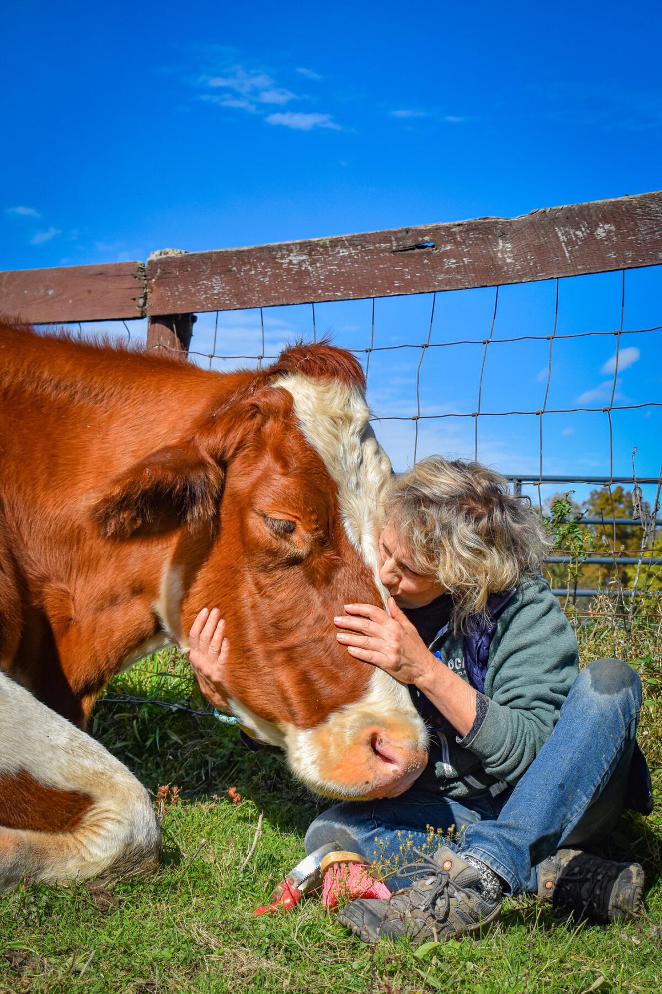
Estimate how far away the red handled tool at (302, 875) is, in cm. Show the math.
Edges: (259, 915), (336, 843)
True size across the view ≈ 37.5 cm
Apparent size = √((336 − 259)² + (915 − 843)²) = 105 px
Focal length ≈ 780 px
Distance = focal length × true size ÷ apparent size = 780 × 37.5 ÷ 105 = 278.6 cm
